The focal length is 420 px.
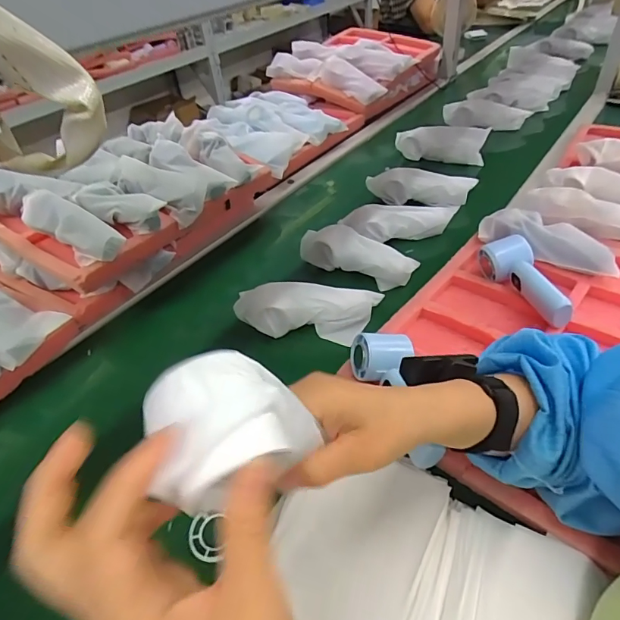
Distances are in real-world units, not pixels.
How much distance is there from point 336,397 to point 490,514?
0.220m

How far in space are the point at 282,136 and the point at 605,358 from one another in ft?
2.510

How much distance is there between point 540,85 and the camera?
42.54 inches

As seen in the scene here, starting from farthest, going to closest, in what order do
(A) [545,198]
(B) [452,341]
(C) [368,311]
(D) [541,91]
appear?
(D) [541,91] → (A) [545,198] → (C) [368,311] → (B) [452,341]

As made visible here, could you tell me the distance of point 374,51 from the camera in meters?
1.152

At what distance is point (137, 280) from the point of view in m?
0.678

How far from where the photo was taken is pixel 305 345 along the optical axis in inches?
24.46

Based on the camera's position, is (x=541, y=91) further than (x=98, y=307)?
Yes

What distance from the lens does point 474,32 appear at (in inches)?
66.73

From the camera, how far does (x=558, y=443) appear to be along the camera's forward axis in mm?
313

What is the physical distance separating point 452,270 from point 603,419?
13.05 inches

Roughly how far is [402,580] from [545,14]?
2456 millimetres

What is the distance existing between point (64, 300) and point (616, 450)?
2.267 feet

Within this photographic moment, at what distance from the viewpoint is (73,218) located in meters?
0.604

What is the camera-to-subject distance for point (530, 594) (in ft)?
1.089

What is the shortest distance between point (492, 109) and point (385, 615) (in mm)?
1059

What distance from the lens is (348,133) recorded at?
1.052m

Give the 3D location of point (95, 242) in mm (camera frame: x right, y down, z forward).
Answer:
(-300, -95, 595)

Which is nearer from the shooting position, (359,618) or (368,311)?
(359,618)

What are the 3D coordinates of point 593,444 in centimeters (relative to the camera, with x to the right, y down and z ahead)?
(20.5, 9.7, 30.7)

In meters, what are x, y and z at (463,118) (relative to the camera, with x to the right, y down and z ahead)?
(0.375, -0.467, 1.036)

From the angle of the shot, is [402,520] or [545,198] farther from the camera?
[545,198]

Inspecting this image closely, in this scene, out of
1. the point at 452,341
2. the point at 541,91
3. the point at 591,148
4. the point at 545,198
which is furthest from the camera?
the point at 541,91
